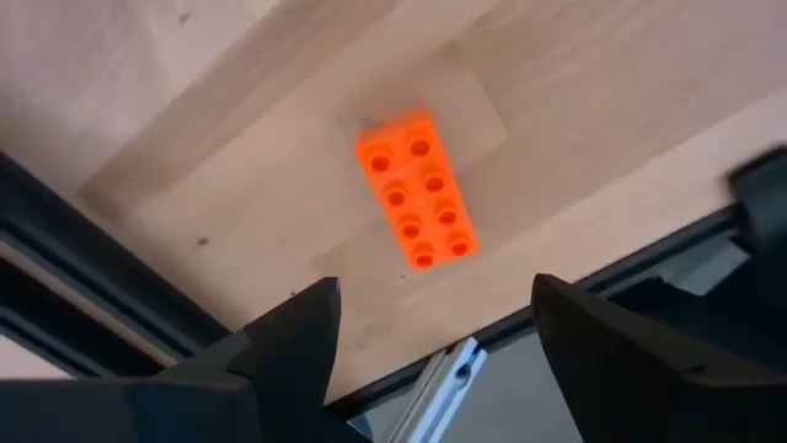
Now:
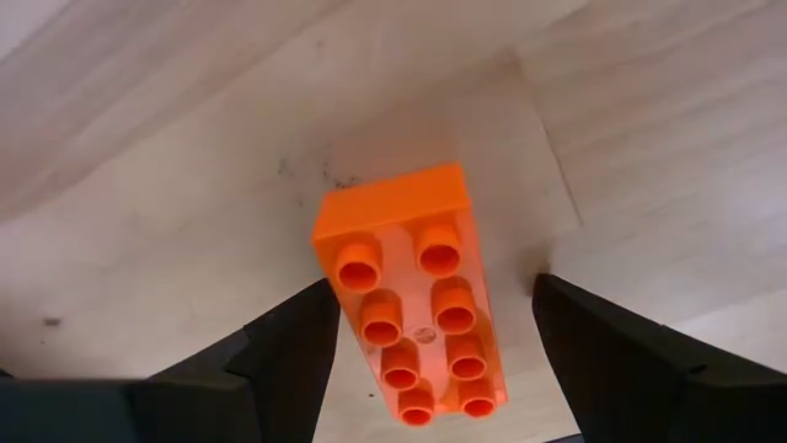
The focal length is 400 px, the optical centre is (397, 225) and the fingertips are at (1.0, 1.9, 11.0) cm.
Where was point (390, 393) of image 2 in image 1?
[406, 244]
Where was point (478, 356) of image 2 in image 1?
[452, 209]
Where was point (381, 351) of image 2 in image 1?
[401, 215]
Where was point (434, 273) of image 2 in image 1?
[418, 156]
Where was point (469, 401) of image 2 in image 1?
[453, 244]
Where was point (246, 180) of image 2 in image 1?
[316, 130]
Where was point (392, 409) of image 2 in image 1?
[409, 256]
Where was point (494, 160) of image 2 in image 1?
[450, 101]
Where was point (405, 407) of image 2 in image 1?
[417, 253]
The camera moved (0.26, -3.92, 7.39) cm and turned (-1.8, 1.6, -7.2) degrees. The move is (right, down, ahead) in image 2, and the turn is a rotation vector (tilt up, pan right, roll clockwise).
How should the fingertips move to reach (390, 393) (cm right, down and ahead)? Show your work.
Same point in image 1: (406, 244)
Lens distortion: small
With the camera's turn undone = (406, 244) rotated by (1.8, -1.6, 7.2) degrees = (393, 232)
Disparity in y = 232 - 393 = -161 px
Pixels from centre = 232 - 225 = 7 px
Depth = (focal length × move down - pixels from centre × move ahead) / disparity = (400 × (-3.92) - 7 × 7.39) / (-161) = (-1568 - 51.73) / (-161) = -1619.73 / (-161) = 10.1 cm
Right of the camera = (x - centre x) × depth / focal length = (390 - 397) × 10.1 / 400 = -0.2 cm
Down from the camera = (y - centre y) × depth / focal length = (393 - 225) × 10.1 / 400 = 4.2 cm
Offset = (right, down, depth) - fingertips = (-0.2, 4.2, 10.1) - (1.0, 1.9, 11.0) = (-1.2, 2.3, -0.9) cm
If I closed now, would that point be between the fingertips? no
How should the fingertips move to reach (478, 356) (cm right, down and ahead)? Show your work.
Same point in image 1: (452, 209)
Lens distortion: small
With the camera's turn undone = (452, 209) rotated by (1.8, -1.6, 7.2) degrees = (443, 203)
Disparity in y = 203 - 356 = -153 px
Pixels from centre = 203 - 225 = -22 px
Depth = (focal length × move down - pixels from centre × move ahead) / disparity = (400 × (-3.92) - (-22) × 7.39) / (-153) = (-1568 - (-162.58)) / (-153) = -1405.42 / (-153) = 9.2 cm
Right of the camera = (x - centre x) × depth / focal length = (478 - 397) × 9.2 / 400 = 1.9 cm
Down from the camera = (y - centre y) × depth / focal length = (356 - 225) × 9.2 / 400 = 3.0 cm
Offset = (right, down, depth) - fingertips = (1.9, 3.0, 9.2) - (1.0, 1.9, 11.0) = (0.9, 1.1, -1.8) cm
If I closed now, would that point be between the fingertips? yes
